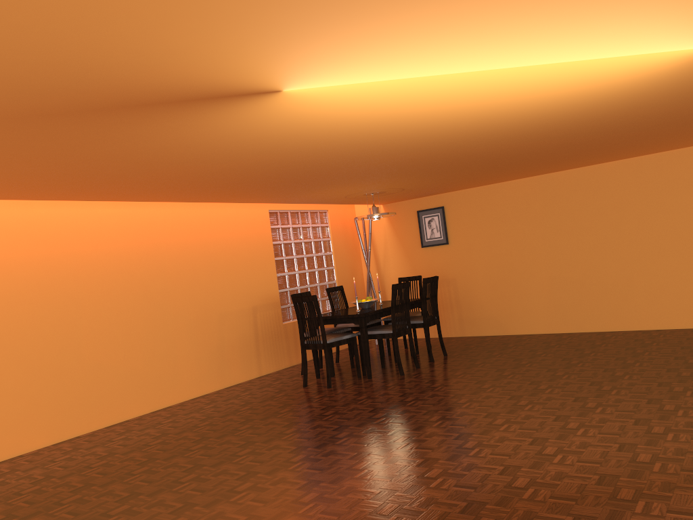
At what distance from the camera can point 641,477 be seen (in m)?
2.49

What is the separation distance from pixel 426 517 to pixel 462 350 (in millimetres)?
3890

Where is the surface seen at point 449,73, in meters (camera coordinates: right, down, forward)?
(0.40, -0.73, 2.33)

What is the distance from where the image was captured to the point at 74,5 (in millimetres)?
1413

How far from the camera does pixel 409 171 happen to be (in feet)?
16.1

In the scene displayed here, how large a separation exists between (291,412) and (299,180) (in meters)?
1.75

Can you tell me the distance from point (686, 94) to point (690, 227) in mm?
2847

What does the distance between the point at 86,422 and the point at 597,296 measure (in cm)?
494

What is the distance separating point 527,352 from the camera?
559 centimetres

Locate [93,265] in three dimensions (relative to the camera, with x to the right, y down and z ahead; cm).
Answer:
(-201, 4, 476)

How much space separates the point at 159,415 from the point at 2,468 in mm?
1226

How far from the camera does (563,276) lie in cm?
639

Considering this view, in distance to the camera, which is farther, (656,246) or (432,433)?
(656,246)

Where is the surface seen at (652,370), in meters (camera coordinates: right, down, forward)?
(2.18, 0.79, 4.27)

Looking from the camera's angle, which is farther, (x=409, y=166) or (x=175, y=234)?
(x=175, y=234)

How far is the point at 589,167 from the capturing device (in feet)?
20.2

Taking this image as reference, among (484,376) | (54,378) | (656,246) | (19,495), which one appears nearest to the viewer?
(19,495)

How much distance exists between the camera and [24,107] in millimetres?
2094

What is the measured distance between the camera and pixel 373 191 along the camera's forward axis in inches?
238

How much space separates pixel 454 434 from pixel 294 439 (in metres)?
0.98

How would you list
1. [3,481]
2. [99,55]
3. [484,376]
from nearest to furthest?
1. [99,55]
2. [3,481]
3. [484,376]

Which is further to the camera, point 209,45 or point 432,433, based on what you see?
point 432,433

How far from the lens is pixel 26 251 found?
4.35m
